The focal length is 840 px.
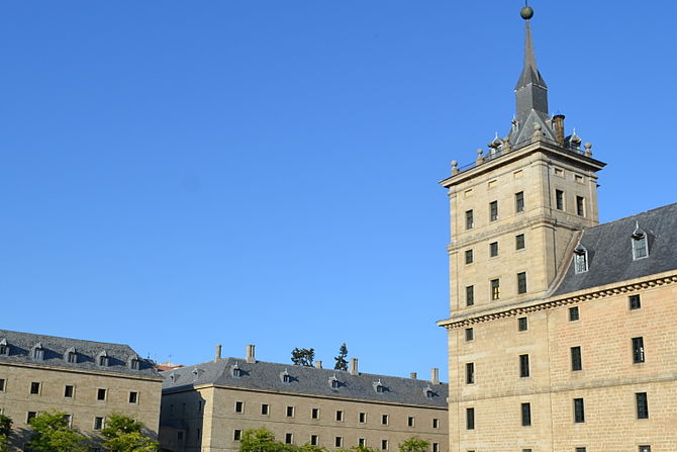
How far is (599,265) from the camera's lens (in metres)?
52.3

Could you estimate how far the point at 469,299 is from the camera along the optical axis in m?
59.5

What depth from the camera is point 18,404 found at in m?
72.2

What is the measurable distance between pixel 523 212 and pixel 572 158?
17.4ft

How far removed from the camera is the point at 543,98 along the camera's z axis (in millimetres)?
62228

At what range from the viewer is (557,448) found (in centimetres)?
5076

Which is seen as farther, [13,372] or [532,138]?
[13,372]

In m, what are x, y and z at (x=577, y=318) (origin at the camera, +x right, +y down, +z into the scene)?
(14.39, 5.54, 51.04)

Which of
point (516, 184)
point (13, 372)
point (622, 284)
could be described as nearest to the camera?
point (622, 284)

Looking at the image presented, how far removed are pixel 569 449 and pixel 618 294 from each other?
9649 mm

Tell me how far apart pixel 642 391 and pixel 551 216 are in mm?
13295

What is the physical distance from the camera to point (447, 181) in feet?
206

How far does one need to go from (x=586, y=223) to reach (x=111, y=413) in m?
45.4

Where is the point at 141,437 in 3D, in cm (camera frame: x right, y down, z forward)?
(-1757, 1887, 7416)

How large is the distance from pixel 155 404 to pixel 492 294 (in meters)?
37.3

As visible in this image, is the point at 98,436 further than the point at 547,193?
Yes

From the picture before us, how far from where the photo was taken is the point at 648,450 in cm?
4590

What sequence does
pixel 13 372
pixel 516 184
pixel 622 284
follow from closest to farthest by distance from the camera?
pixel 622 284
pixel 516 184
pixel 13 372

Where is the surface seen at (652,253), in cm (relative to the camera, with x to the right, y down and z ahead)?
(1826, 159, 4952)

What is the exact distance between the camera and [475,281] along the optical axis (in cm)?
5913

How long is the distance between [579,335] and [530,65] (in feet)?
73.8

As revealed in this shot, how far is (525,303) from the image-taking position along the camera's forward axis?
53927 millimetres

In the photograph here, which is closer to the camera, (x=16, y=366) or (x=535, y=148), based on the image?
(x=535, y=148)
